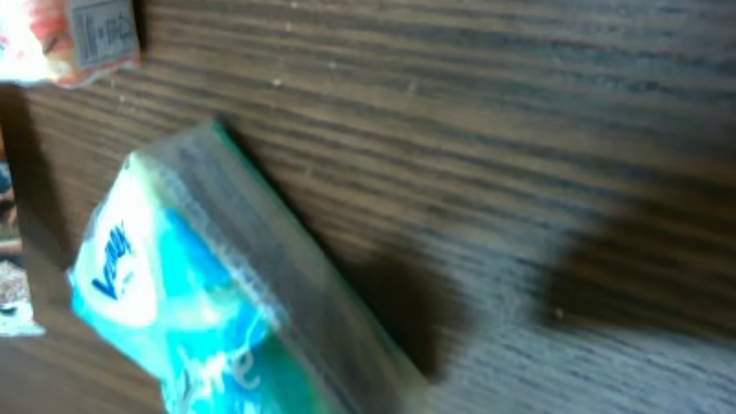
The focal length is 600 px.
Q: distance from camera to point column 346, row 94? Use centimetres.
A: 10.7
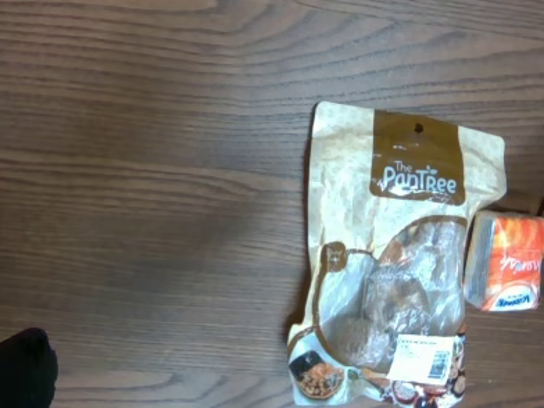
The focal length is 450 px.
Q: distance from camera to point column 32, row 360? Use centimetres.
A: 8.7
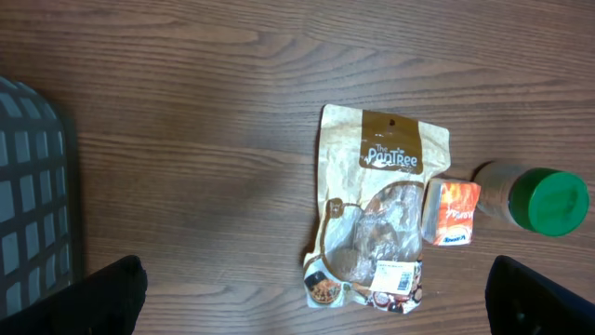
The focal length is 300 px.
Q: distance from camera to point column 80, row 288? Use centimetres.
A: 6.9
